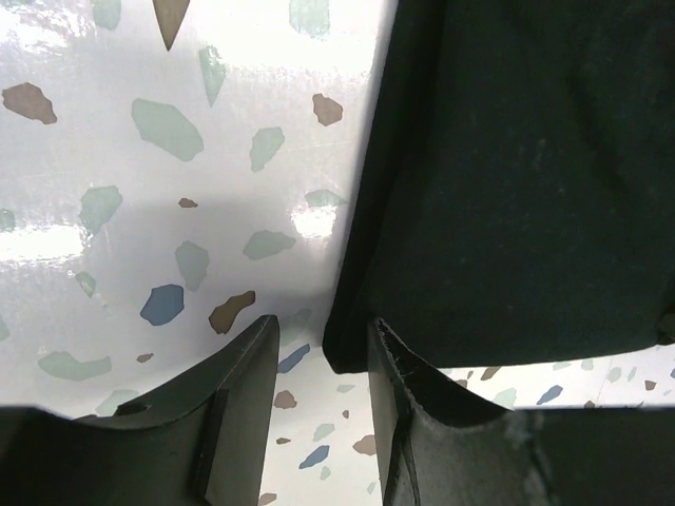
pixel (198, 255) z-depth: 13 cm
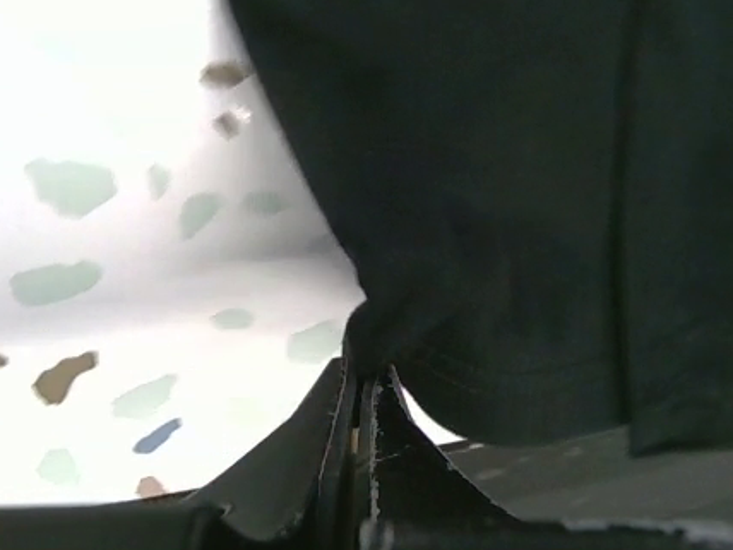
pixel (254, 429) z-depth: 21 cm
